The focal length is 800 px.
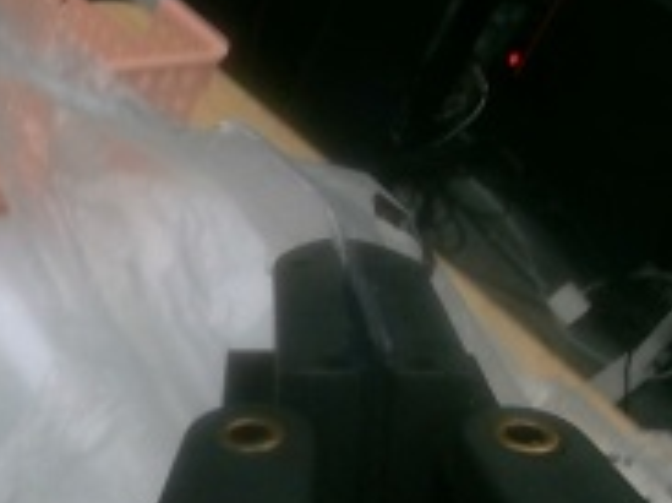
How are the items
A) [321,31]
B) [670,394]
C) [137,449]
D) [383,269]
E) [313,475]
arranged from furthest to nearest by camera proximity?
[670,394] > [321,31] > [137,449] > [383,269] > [313,475]

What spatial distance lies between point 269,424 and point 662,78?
5.952 ft

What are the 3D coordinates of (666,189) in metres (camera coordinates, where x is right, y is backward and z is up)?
(0.673, -1.693, 0.126)

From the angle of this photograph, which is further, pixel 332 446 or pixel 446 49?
pixel 446 49

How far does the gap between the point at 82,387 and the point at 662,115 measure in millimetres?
1622

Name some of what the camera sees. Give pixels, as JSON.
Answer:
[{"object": "film", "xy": [108, 214]}]

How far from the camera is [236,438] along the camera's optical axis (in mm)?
72

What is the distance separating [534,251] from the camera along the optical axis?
1.943 meters

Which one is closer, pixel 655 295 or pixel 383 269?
pixel 383 269

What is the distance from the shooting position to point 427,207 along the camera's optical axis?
75.76 inches

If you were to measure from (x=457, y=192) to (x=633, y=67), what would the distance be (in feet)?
1.597

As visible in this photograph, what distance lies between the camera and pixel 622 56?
5.937ft

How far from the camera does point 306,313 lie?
9.2 cm

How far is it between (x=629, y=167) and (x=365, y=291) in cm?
180.5

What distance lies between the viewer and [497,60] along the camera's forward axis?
6.463ft

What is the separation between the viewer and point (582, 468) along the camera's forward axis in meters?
0.068

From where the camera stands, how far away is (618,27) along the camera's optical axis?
181.8 centimetres

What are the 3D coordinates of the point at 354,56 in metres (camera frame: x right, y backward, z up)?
(0.032, -1.577, 0.377)
